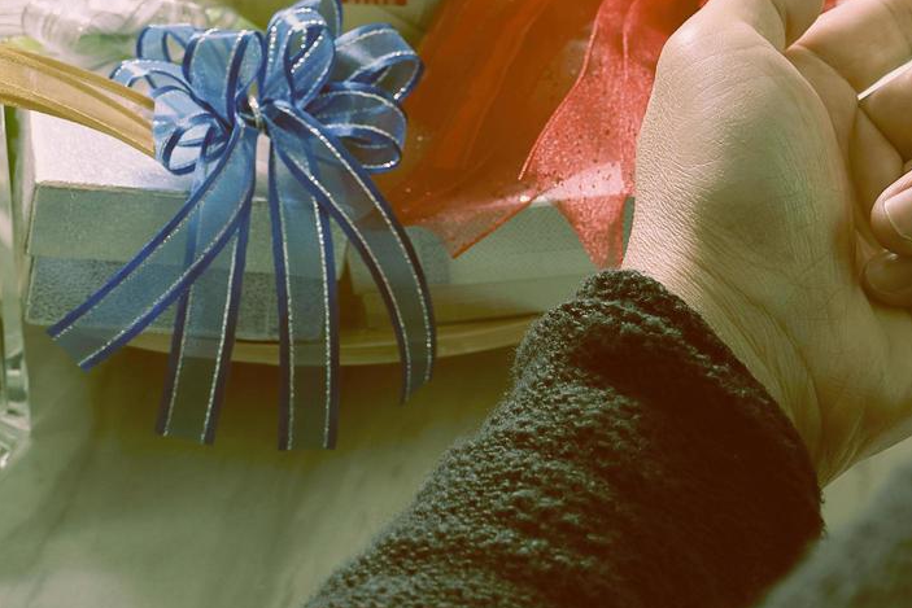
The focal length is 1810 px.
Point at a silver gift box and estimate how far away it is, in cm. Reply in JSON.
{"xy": [139, 202], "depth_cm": 48.4}
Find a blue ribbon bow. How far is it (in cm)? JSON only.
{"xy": [304, 196], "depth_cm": 48.5}
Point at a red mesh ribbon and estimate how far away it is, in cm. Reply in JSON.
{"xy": [616, 17], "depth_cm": 52.1}
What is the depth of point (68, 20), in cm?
52.7
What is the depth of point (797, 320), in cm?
47.1
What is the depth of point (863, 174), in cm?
51.2
